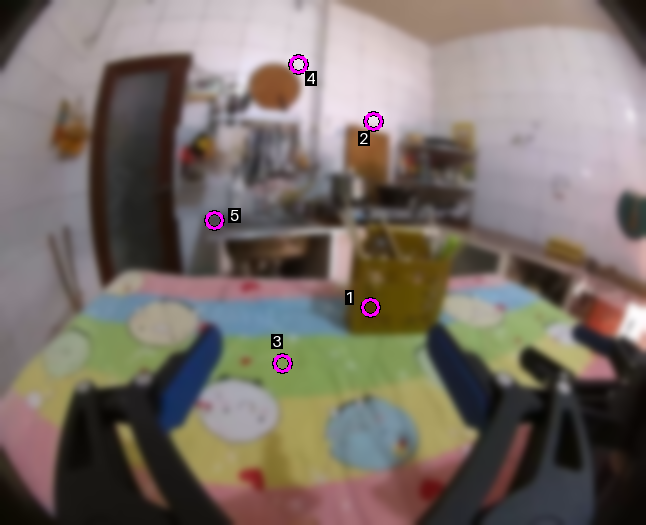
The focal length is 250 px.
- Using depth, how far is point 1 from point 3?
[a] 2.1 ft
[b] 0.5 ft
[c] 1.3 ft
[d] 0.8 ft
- b
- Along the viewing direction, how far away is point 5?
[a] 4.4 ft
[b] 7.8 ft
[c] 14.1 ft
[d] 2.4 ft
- a
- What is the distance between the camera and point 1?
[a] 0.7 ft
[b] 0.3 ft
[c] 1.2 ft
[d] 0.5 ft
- c
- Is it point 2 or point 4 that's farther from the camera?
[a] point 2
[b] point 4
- a
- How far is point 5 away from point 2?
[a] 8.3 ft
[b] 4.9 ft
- b
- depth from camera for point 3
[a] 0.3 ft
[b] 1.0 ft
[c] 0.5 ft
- b
